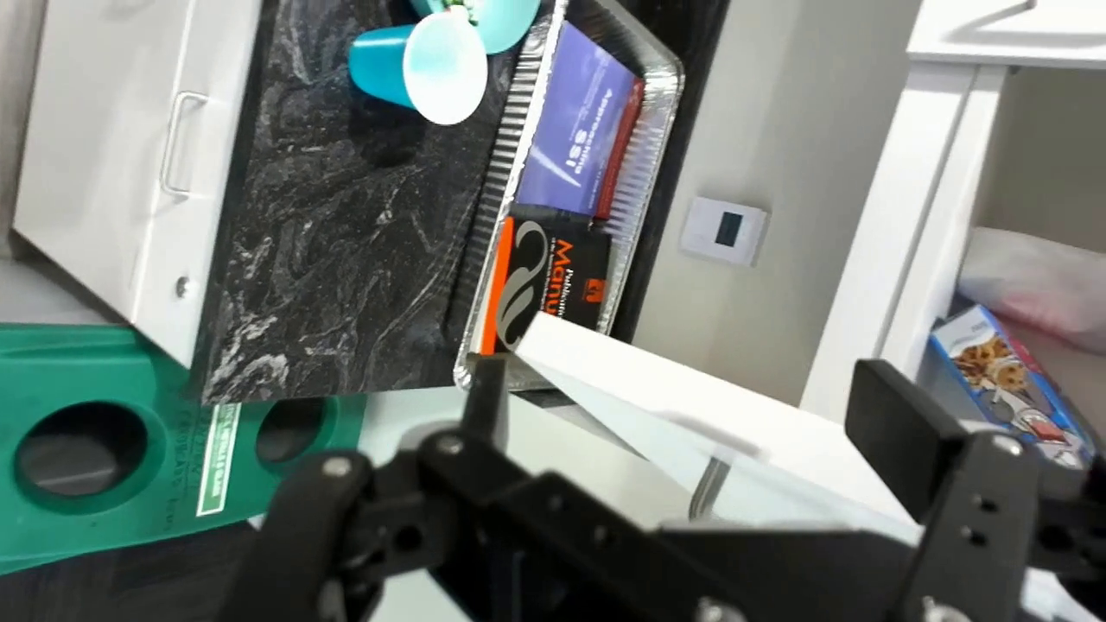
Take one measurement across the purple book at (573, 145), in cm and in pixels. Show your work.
Physical size ~ 22.3 cm
Opposite edges: (557, 207), (600, 47)
Apparent size = sqrt((600 - 557)**2 + (207 - 47)**2) = 166 px
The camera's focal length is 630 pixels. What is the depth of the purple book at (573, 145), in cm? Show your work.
Distance = focal length * physical size / apparent size = 630 * 22.3 / 166 = 84.6 cm
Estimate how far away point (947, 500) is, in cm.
9.3
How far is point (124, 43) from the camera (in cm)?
82.8
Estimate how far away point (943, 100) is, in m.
0.528
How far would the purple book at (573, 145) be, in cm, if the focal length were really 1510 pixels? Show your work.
Distance = focal length * physical size / apparent size = 1510 * 22.3 / 166 = 202.8 cm
